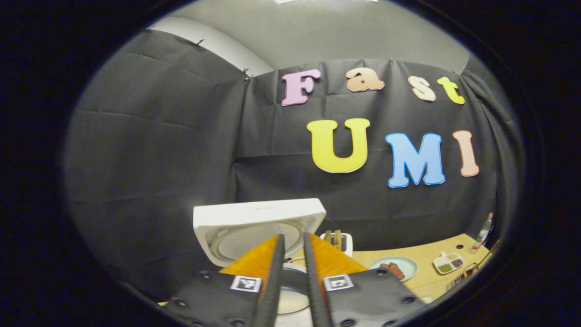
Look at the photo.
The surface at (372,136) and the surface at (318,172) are 371 millimetres apart.
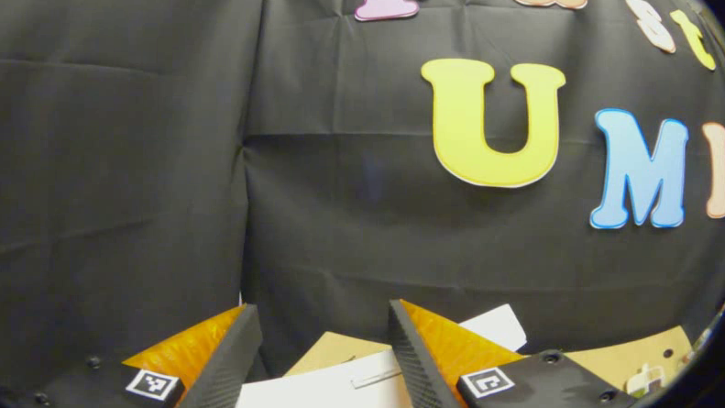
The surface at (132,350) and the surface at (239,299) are 398 millimetres apart.
